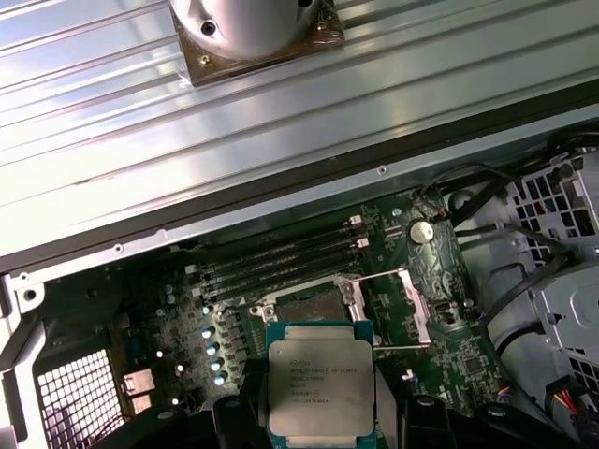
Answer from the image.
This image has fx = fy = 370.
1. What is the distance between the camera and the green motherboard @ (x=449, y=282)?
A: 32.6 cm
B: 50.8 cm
A: 32.6 cm
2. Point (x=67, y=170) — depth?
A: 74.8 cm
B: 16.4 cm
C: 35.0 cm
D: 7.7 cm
C: 35.0 cm
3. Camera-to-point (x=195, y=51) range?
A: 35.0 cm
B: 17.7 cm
A: 35.0 cm
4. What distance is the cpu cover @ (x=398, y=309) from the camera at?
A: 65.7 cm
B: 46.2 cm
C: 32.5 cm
C: 32.5 cm
